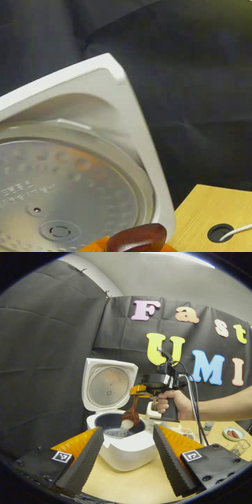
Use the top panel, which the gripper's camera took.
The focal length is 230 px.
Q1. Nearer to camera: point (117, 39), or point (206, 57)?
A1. Point (206, 57).

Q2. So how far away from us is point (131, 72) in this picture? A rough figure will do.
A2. ~58 cm.

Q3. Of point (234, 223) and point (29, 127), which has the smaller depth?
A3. Point (29, 127).

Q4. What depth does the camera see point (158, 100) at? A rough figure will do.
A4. ~57 cm.

